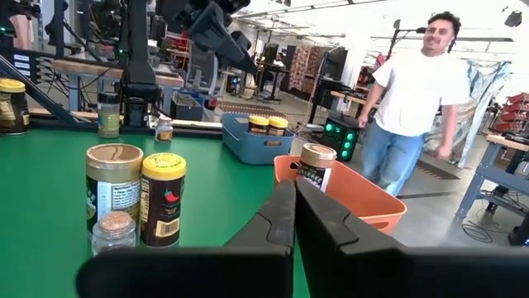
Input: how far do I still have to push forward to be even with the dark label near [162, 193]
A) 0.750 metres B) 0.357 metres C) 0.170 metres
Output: C)
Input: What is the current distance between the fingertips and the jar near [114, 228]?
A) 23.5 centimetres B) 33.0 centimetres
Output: A)
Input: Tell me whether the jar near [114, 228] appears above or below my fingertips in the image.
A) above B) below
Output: B)
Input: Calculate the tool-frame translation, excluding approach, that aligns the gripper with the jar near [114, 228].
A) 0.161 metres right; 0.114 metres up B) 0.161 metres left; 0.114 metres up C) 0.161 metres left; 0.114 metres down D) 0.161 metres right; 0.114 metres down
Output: C)
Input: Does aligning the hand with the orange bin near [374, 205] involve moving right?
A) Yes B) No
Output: A)
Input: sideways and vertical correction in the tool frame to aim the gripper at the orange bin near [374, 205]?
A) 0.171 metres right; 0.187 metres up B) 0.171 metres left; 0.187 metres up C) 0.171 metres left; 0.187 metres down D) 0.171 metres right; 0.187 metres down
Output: D)
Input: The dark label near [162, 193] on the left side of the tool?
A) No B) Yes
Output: B)
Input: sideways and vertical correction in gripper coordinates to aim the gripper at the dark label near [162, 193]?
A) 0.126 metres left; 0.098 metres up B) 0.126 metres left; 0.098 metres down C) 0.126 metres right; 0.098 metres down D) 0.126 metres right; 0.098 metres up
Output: B)
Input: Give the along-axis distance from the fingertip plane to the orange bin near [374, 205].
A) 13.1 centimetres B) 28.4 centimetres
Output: B)
